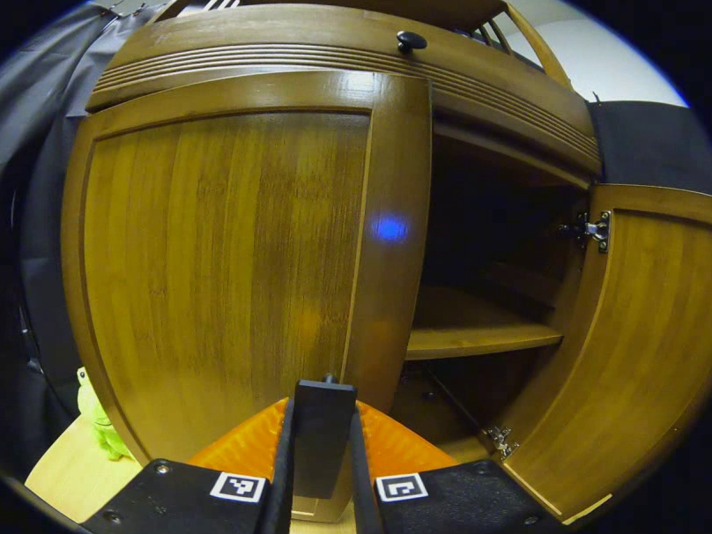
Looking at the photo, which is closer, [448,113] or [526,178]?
[448,113]

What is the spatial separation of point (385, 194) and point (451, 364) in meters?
0.529

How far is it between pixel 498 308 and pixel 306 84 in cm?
38.9

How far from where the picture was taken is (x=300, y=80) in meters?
0.112

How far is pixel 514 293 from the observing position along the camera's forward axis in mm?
373

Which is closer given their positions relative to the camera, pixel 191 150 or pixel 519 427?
pixel 191 150

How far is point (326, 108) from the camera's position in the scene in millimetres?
119

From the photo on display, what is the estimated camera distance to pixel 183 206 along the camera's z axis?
126 millimetres

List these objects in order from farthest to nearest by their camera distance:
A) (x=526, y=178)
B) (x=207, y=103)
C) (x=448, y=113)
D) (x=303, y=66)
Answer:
(x=526, y=178)
(x=448, y=113)
(x=303, y=66)
(x=207, y=103)

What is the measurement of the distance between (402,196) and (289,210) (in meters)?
0.055

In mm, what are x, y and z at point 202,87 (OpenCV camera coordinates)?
(-80, -114, 108)

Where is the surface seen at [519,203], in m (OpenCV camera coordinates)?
(0.247, -0.108, 0.362)

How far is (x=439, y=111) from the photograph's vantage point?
17.8 cm

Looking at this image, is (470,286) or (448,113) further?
(470,286)

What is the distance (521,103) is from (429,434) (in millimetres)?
546

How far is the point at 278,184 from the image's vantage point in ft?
0.419

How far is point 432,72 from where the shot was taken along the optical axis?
0.547ft

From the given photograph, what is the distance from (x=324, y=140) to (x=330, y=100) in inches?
1.00

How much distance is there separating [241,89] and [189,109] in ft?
0.107

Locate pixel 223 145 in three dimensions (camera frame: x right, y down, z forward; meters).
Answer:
(-0.066, -0.072, 0.121)

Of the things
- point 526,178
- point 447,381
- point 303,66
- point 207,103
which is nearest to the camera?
point 207,103

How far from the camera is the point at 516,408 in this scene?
32.7 centimetres

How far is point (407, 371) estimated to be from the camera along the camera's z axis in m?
0.616
